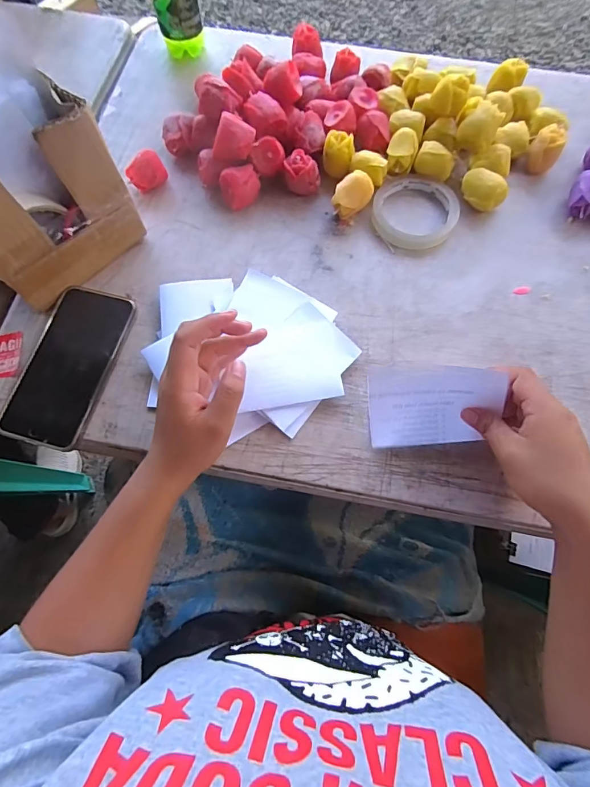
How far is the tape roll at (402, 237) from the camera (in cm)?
45.2
